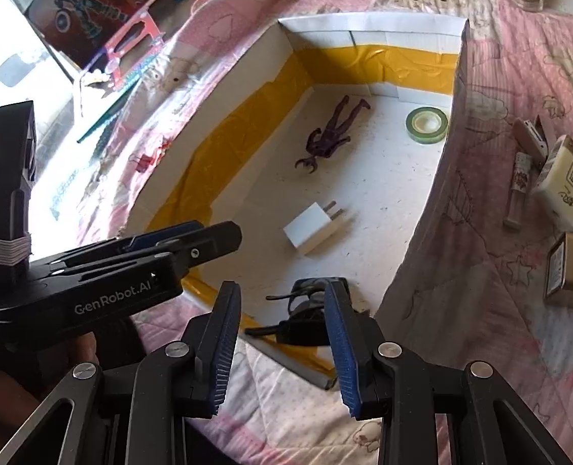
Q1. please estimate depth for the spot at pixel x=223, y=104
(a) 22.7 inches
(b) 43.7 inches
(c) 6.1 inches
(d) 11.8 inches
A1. d

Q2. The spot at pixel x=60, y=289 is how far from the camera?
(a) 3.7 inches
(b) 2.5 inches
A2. a

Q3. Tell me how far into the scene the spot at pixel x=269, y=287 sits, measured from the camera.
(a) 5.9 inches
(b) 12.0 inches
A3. b

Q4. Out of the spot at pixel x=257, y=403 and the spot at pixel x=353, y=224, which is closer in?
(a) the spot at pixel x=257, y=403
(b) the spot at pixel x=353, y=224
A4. a

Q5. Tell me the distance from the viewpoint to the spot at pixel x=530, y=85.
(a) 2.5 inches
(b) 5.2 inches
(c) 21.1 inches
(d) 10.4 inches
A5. d

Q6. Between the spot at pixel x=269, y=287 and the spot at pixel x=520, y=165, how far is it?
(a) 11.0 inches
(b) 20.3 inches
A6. a

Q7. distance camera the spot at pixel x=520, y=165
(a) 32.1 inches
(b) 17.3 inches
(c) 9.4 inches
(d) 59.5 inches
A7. c

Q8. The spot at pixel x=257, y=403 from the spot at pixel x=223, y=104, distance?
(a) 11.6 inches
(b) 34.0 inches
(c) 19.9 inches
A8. a

